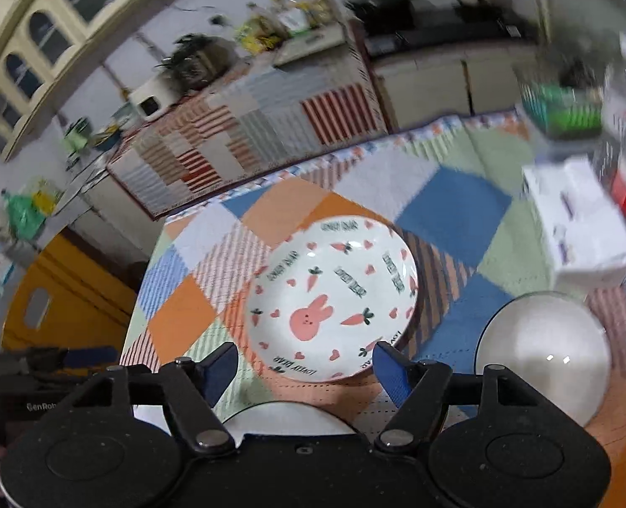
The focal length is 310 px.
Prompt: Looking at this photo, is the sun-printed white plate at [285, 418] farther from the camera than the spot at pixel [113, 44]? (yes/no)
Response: No.

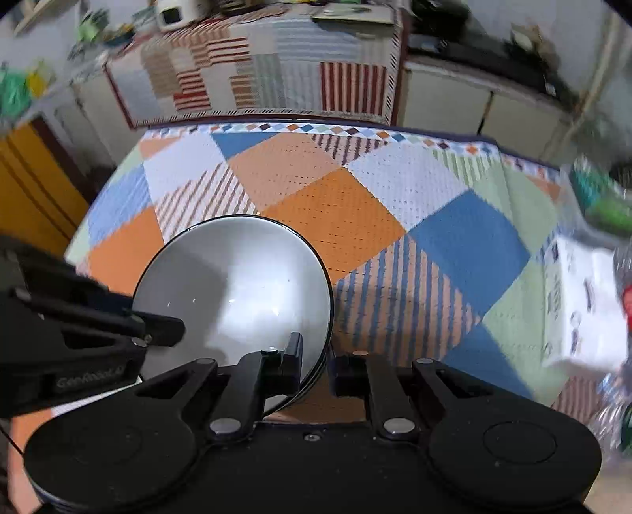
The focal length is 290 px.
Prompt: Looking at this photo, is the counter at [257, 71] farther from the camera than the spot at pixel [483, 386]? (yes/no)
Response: Yes.

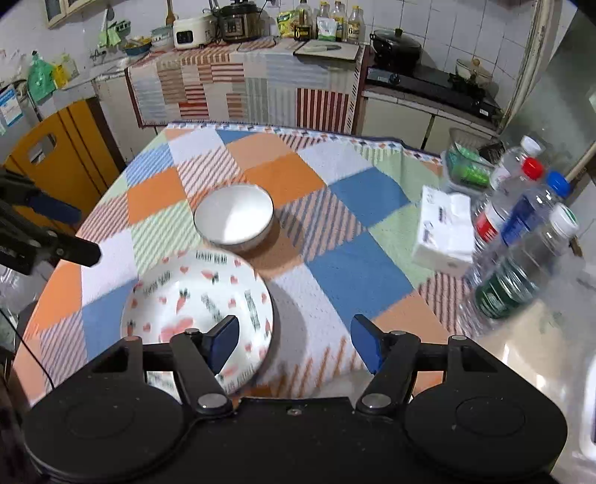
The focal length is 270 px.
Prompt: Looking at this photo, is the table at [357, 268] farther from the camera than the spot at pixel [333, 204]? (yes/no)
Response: No.

